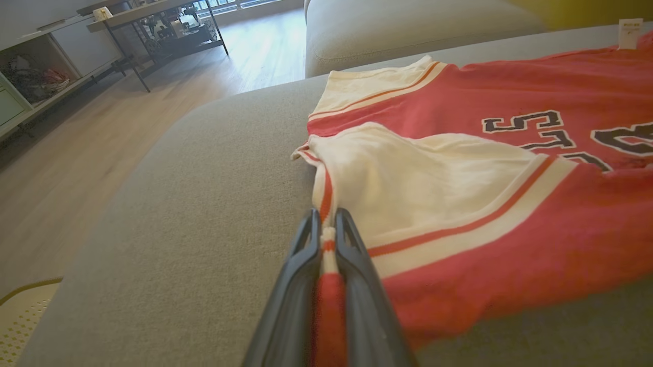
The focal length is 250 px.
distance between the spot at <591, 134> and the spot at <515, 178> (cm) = 10.9
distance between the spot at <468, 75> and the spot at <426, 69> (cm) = 4.4
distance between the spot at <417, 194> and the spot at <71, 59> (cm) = 264.0
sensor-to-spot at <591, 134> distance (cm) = 17.8
